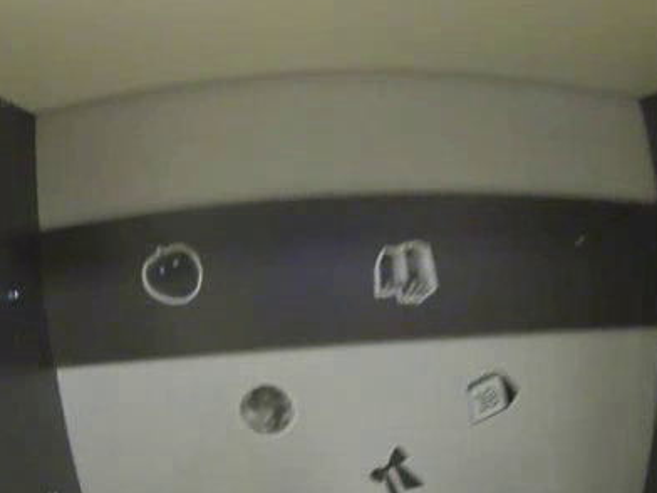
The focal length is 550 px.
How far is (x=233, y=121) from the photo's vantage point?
0.38 metres

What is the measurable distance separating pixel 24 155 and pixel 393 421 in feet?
1.16

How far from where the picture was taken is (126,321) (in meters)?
0.36

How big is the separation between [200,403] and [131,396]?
0.05 m

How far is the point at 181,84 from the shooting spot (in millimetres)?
379

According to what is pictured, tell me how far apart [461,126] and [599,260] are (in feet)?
0.52

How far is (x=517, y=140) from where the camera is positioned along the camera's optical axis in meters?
0.40

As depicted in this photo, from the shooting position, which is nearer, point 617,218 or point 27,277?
point 27,277

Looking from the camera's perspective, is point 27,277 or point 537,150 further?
point 537,150

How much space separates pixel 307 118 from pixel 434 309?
0.18 m

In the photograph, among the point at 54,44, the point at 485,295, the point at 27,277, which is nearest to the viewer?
the point at 54,44

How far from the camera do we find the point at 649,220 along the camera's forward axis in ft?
1.31

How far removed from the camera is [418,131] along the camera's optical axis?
38.9cm

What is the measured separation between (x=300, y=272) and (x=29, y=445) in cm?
23.0

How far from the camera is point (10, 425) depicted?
0.27 meters

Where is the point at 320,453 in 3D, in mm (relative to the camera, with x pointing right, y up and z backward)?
(-4, -169, -361)

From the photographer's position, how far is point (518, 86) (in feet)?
1.31

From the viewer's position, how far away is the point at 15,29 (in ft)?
0.80

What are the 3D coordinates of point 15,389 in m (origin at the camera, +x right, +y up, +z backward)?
(-0.202, -0.094, -0.291)

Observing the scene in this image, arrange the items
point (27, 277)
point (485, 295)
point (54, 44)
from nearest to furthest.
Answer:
point (54, 44) → point (27, 277) → point (485, 295)

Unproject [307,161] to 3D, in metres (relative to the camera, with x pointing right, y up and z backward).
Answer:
(-0.014, 0.069, -0.379)

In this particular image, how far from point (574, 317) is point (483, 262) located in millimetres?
90

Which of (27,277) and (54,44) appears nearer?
(54,44)
